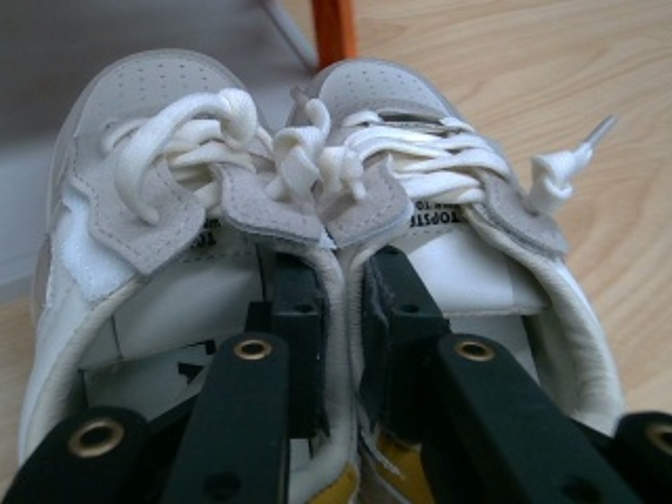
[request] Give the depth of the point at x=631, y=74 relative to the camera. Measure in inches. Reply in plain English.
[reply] Along the camera's viewing axis, the point at x=631, y=74 is 12.8 in out.
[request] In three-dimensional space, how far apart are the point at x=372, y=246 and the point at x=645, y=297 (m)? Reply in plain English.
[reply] Measured in 3D, the distance from the point at x=372, y=246 to the point at x=645, y=297 is 0.198 m.
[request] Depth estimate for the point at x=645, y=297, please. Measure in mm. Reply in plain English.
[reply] The camera sees the point at x=645, y=297 at a depth of 233 mm.
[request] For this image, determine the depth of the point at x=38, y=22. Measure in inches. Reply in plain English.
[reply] From the viewpoint of this photo, the point at x=38, y=22 is 9.2 in away.
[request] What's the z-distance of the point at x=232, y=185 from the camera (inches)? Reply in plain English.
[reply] From the lens, the point at x=232, y=185 is about 3.5 in away.
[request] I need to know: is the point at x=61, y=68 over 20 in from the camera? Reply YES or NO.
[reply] NO
